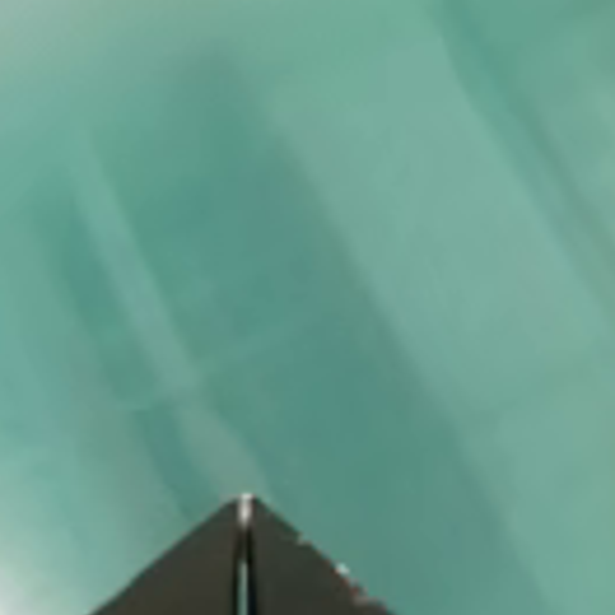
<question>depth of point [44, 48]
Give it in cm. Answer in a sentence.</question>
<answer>The depth of point [44, 48] is 51.3 cm.</answer>
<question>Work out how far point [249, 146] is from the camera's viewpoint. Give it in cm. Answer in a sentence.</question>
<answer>The camera sees point [249, 146] at a depth of 50.8 cm.</answer>
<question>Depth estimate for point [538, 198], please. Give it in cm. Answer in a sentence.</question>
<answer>The camera is separated from point [538, 198] by 51.4 cm.</answer>
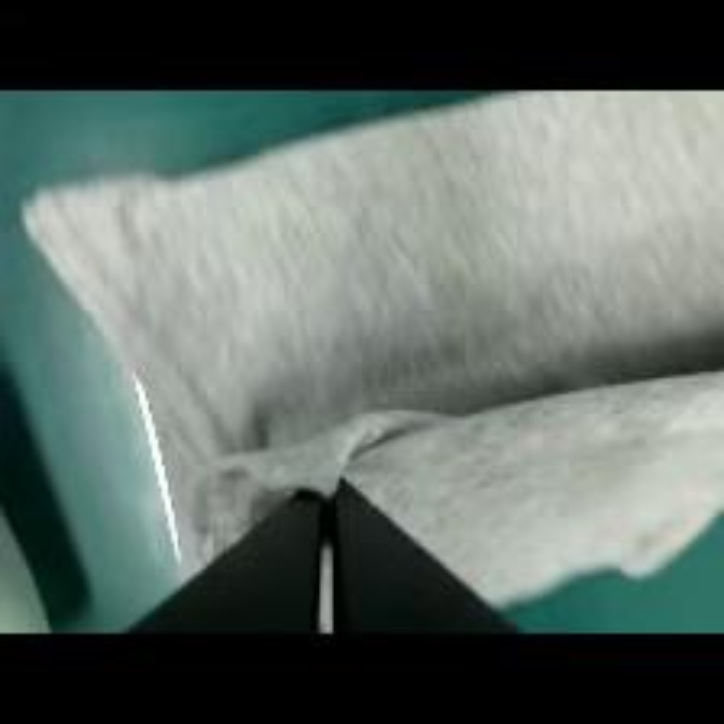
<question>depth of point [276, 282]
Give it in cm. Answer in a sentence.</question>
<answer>The depth of point [276, 282] is 24.9 cm.</answer>
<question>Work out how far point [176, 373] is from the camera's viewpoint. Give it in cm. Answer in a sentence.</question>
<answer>The camera sees point [176, 373] at a depth of 25.4 cm.</answer>
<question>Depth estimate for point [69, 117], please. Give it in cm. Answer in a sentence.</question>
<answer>The camera is separated from point [69, 117] by 25.5 cm.</answer>
